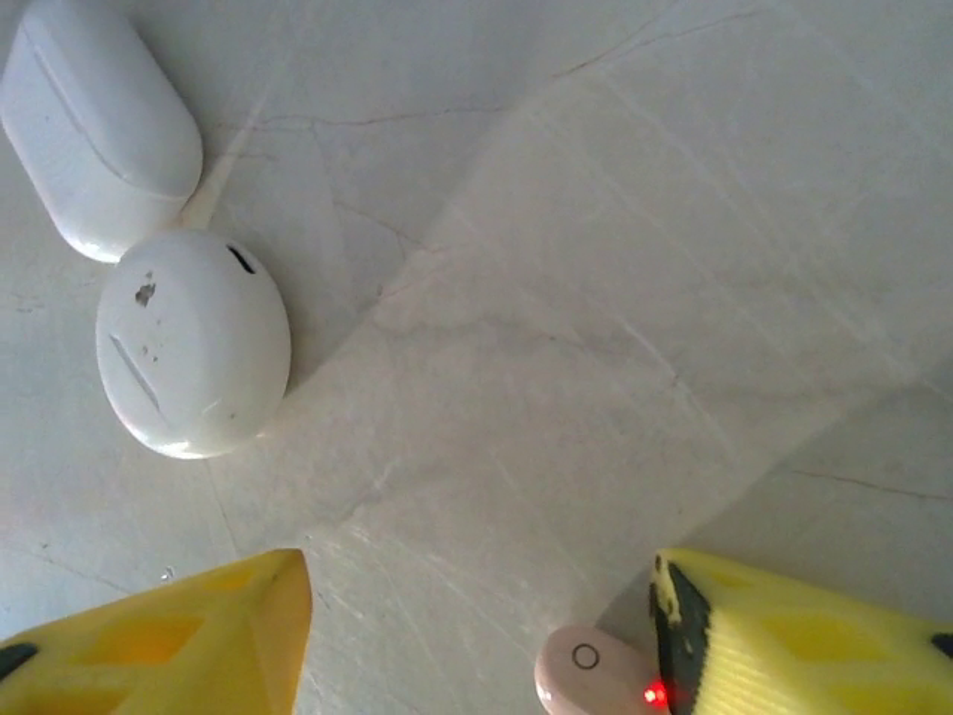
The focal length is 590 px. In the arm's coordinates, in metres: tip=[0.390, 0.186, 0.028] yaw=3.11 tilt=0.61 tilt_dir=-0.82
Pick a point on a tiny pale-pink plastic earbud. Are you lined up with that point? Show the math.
Tiny pale-pink plastic earbud: pixel (584, 668)
Going straight down, the gripper lands at: (516, 548)
Offset right in the image ≈ 0.015 m
Offset up in the image ≈ -0.014 m
Image right, in the arm's axes = (cos(yaw), sin(yaw)) = (cos(3.11), sin(3.11)) = (-1.000, 0.032)
Image up, in the arm's axes = (-sin(yaw), cos(yaw)) = (-0.032, -1.000)
Move = offset right × image right + offset up × image up = 0.015 × (-1.000, 0.032) + (-0.014) × (-0.032, -1.000) = (-0.015, 0.014) m
New position = tip + move = (0.390, 0.186) + (-0.015, 0.014) = (0.375, 0.200) m
Length of the move = √((-0.015)² + 0.014²) = 0.021 m
Lined up (within 0.02 m)? 0.021 ≥ 0.02, so no
